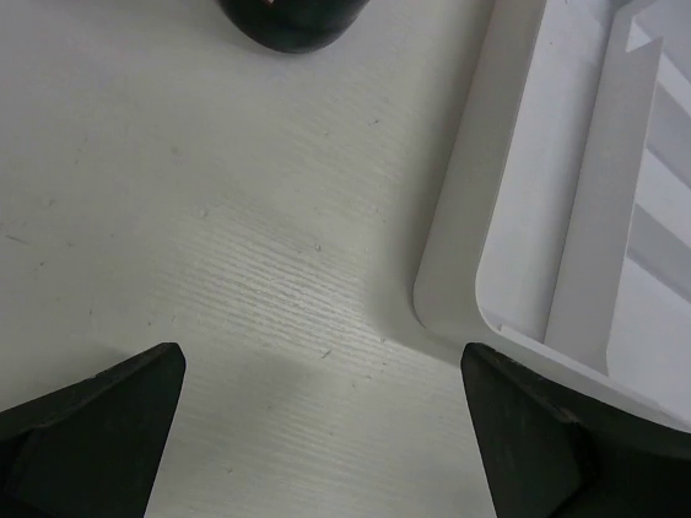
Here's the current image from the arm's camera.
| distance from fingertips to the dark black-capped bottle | 0.127 m |
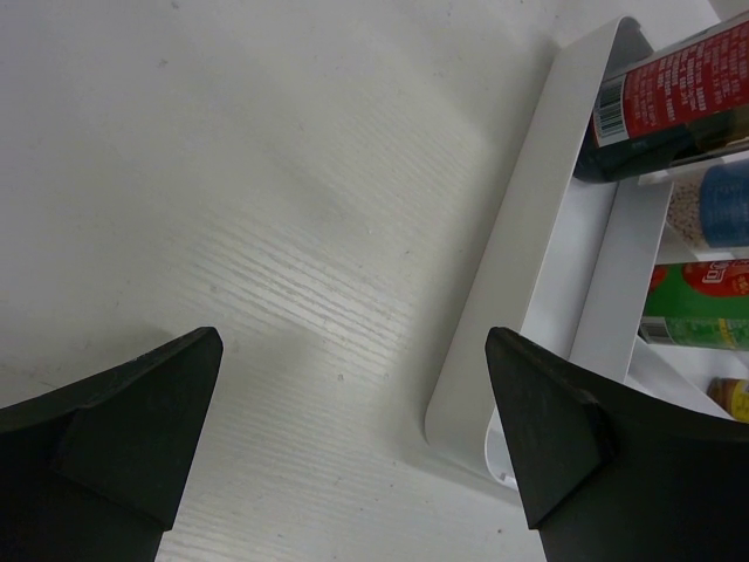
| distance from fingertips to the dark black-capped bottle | 0.205 m |
